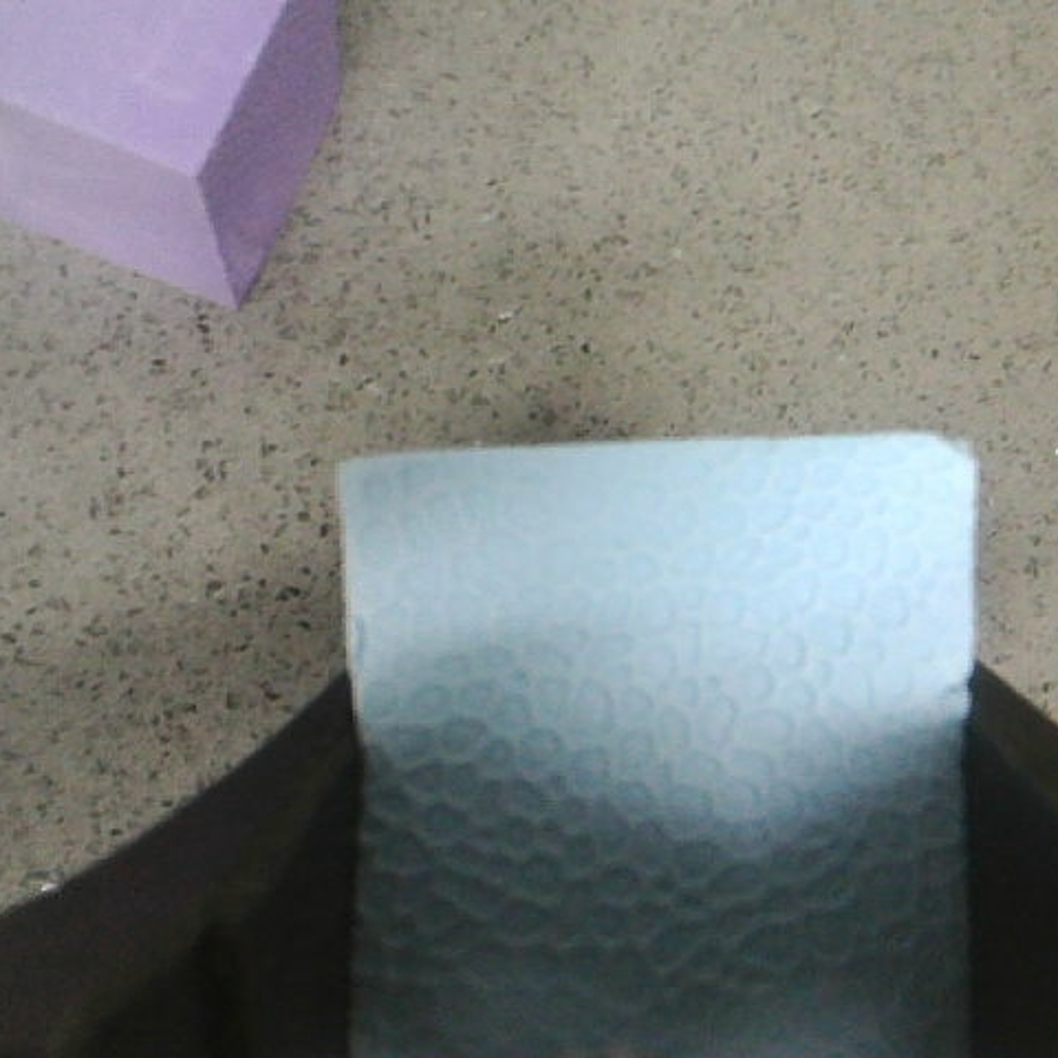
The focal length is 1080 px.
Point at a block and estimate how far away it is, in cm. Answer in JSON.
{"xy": [660, 671], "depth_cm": 9.9}
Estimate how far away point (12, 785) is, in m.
0.21
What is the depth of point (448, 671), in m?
0.10
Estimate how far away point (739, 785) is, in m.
0.10
